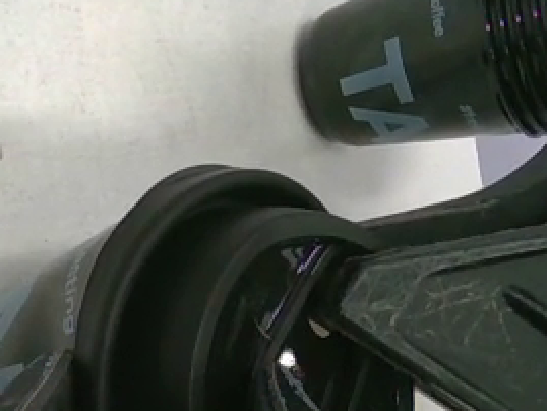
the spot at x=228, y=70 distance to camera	0.334 metres.
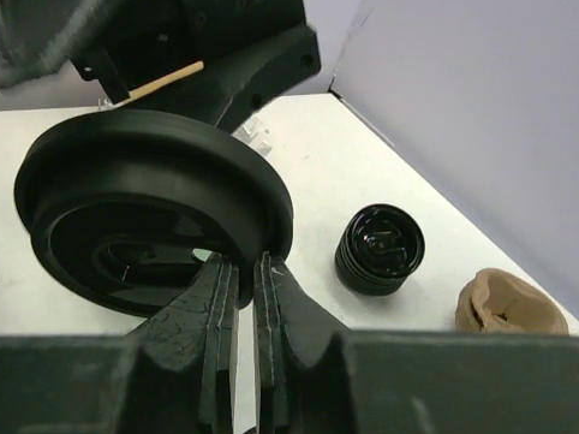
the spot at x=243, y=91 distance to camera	0.185 metres.
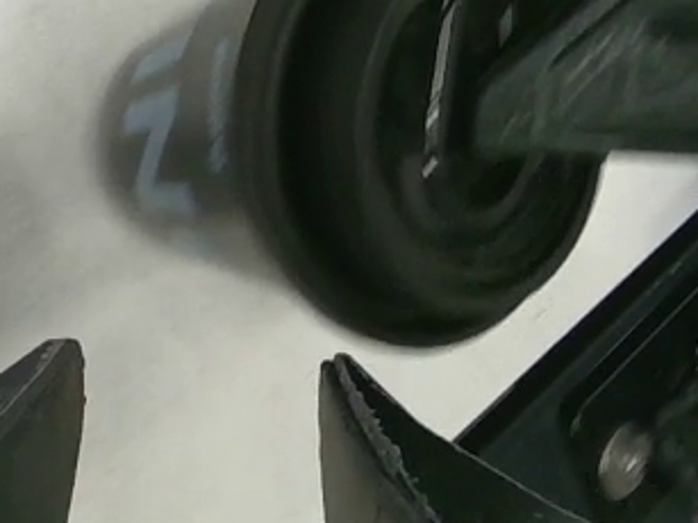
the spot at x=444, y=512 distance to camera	0.083 metres.
